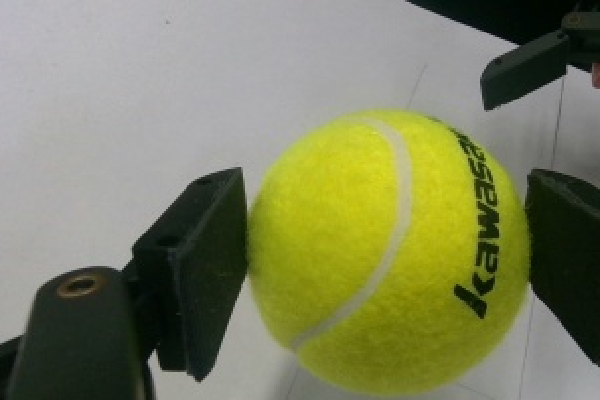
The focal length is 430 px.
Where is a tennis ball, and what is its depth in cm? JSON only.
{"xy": [387, 241], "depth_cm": 6.6}
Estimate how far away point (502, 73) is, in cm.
18.9
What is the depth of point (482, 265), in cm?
7.1
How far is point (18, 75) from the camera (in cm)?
20.9
